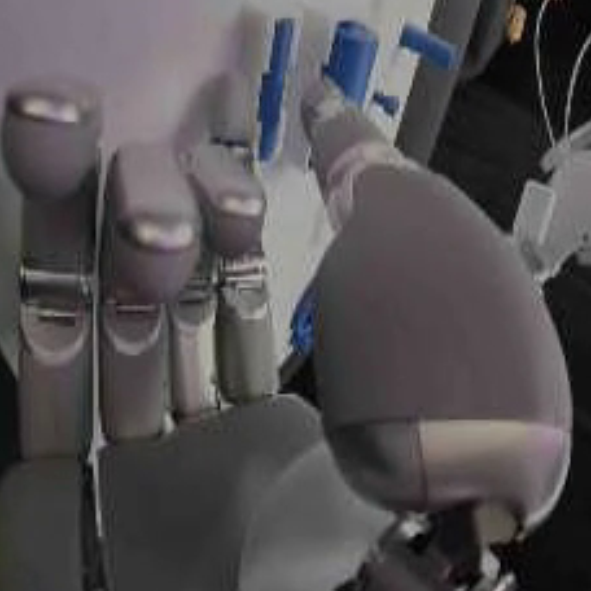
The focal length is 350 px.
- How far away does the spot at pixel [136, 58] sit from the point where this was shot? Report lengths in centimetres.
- 8.1 centimetres
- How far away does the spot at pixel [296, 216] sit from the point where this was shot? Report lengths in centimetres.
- 22.6 centimetres
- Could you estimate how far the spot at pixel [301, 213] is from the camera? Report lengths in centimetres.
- 23.1 centimetres
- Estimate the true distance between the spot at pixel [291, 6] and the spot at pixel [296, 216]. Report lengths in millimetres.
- 118 millimetres
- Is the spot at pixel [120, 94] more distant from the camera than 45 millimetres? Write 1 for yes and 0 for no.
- 1
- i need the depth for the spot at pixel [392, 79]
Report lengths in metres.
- 0.256 metres
